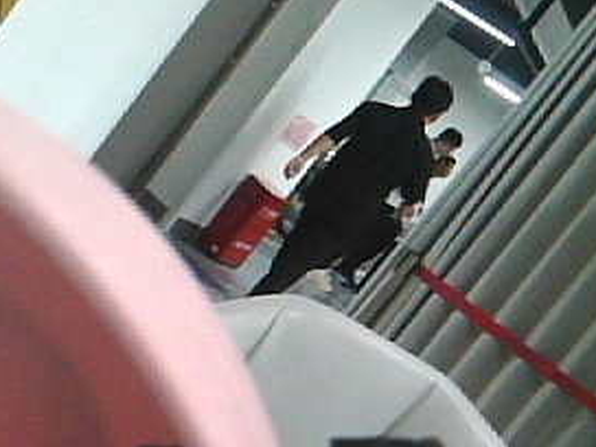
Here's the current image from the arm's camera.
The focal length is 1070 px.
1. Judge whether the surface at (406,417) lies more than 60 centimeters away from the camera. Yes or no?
Yes.
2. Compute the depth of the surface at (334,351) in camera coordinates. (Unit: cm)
103.0
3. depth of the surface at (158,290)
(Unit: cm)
10.3
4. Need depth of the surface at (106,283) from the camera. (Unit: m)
0.092
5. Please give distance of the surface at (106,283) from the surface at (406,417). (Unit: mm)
950
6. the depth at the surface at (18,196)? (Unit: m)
0.094
